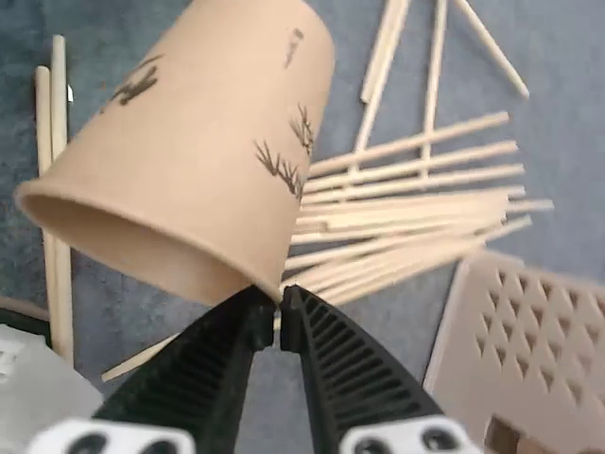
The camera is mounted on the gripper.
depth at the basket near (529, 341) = 24.2 centimeters
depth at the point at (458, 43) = 26.8 centimeters
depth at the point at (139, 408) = 8.2 centimeters
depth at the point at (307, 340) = 10.6 centimeters
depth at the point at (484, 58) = 27.9 centimeters
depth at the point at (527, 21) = 29.0 centimeters
